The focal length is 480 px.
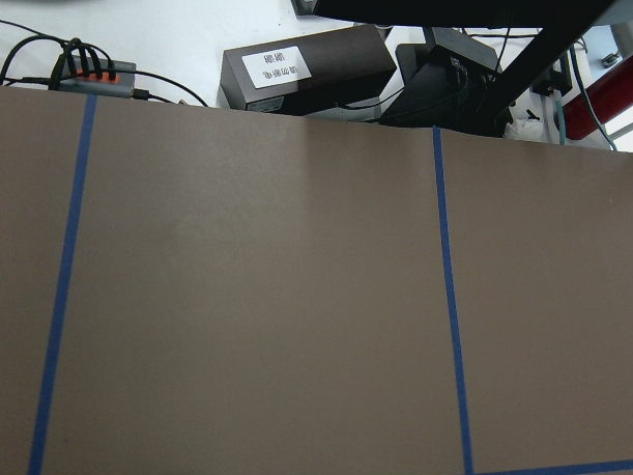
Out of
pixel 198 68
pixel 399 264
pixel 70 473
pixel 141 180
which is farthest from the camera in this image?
pixel 198 68

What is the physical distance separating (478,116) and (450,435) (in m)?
0.427

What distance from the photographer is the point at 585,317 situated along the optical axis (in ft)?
1.916

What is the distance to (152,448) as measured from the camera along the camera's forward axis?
420 mm

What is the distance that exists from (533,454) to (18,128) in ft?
2.074

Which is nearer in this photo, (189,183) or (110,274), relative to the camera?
(110,274)

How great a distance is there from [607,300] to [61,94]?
680 mm

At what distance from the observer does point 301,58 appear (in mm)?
630

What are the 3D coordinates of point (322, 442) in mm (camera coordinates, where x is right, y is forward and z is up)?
(6, 459, -197)

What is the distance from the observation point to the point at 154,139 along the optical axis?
509 mm

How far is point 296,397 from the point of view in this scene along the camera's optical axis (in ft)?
1.527

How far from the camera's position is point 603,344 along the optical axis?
57.8 centimetres

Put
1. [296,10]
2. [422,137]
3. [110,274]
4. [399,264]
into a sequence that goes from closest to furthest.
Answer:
[110,274], [399,264], [422,137], [296,10]

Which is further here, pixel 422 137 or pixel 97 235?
pixel 422 137

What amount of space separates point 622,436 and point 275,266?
1.457 ft

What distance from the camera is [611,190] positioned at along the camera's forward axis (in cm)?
65.8

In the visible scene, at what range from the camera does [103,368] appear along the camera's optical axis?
429 millimetres

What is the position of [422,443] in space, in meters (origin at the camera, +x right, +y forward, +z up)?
(0.107, 0.484, -0.208)

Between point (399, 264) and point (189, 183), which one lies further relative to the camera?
point (399, 264)

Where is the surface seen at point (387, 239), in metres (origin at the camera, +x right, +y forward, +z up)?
(0.082, 0.545, -0.002)

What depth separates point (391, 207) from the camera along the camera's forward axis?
55.9cm

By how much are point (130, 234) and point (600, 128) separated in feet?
2.245

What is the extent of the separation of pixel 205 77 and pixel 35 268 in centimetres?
35.0
